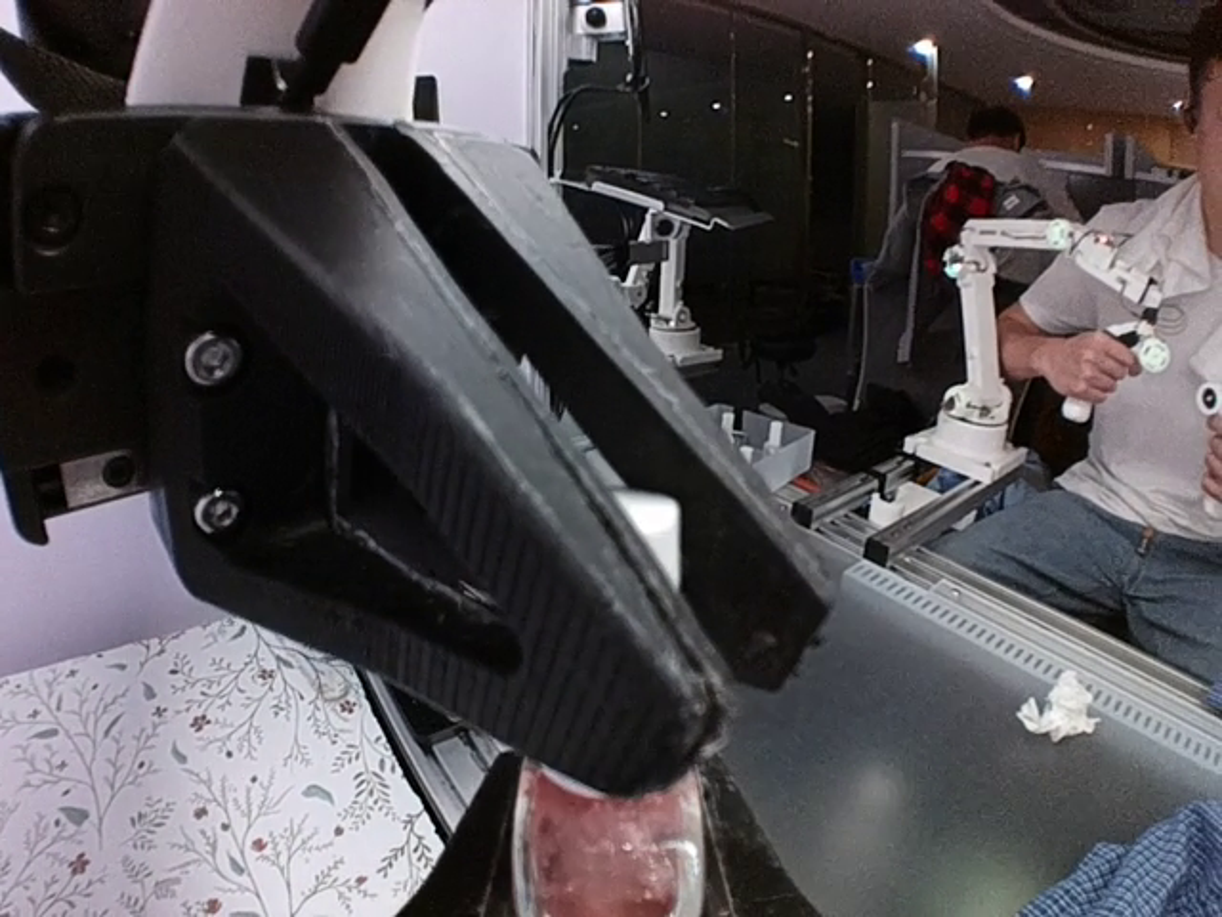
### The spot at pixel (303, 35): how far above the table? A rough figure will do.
386 millimetres.

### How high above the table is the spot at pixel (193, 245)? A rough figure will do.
355 millimetres.

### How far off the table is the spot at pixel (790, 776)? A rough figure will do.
0 millimetres.

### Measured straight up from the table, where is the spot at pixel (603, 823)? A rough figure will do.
289 millimetres.

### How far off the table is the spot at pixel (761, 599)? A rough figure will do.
319 millimetres.

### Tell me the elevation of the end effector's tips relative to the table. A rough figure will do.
274 millimetres.

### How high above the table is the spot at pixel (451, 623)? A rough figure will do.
314 millimetres.

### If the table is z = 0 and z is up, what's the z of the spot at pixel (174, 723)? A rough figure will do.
0 millimetres.

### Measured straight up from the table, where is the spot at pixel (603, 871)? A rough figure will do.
287 millimetres.

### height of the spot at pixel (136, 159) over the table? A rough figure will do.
366 millimetres.

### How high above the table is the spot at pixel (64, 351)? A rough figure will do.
345 millimetres.

